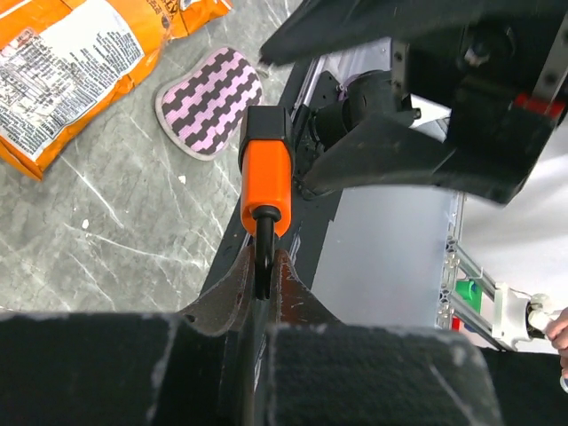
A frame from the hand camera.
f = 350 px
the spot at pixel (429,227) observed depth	75 cm.
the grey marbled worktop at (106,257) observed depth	32 cm.
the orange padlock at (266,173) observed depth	13 cm.
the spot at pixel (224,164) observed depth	42 cm.
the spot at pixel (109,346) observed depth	3 cm.
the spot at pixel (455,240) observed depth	81 cm.
